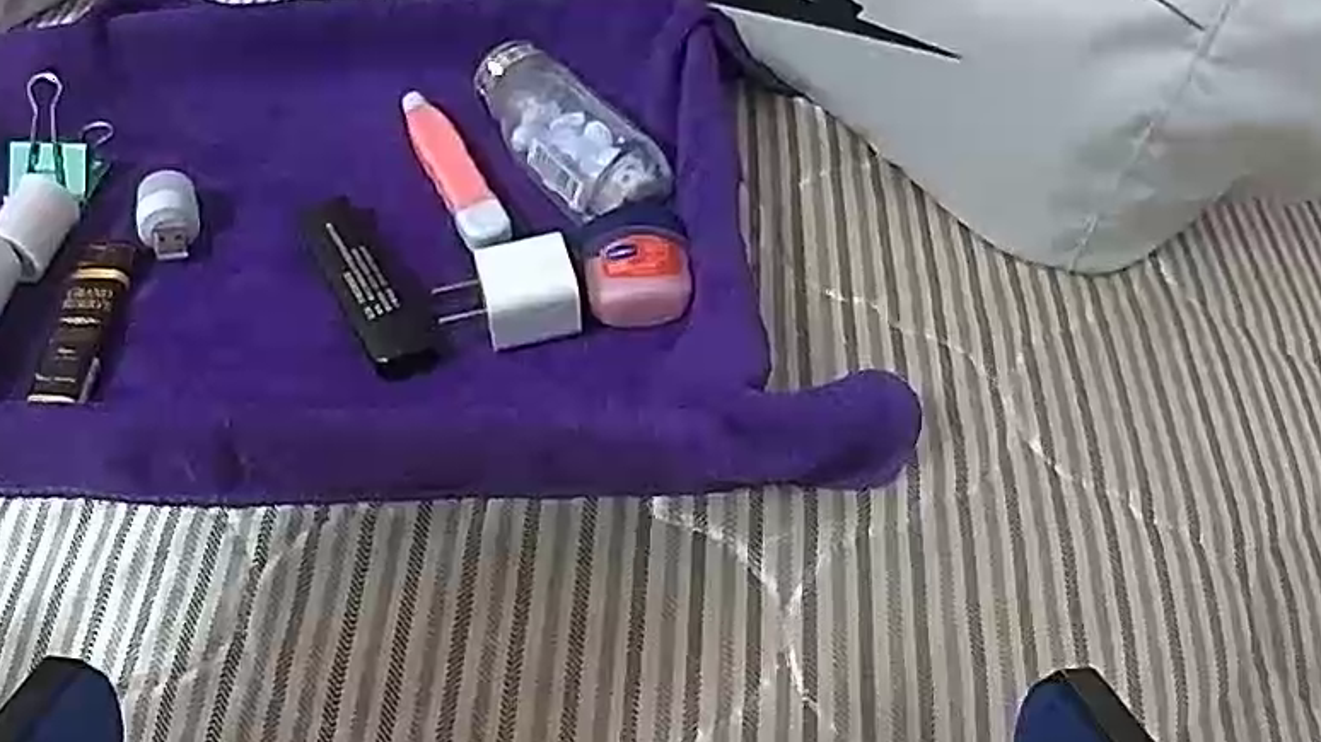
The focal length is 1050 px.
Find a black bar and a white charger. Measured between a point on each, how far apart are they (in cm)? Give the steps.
Black bar: at (367, 287), depth ≈ 33.1 cm
White charger: at (528, 287), depth ≈ 31.2 cm
Difference across the image ≈ 5.2 cm
Depth difference = 33.1 − 31.2 = 1.9 cm
Straight-line distance = √(difference across the image² + depth difference²) = √(5.2² + 1.9²) = 5.5 cm
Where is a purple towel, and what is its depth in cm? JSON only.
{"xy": [279, 447], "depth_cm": 27.9}
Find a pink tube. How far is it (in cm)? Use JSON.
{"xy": [449, 166], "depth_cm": 36.5}
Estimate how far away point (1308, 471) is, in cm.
29.2
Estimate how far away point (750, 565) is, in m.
0.286
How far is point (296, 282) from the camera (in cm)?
35.0
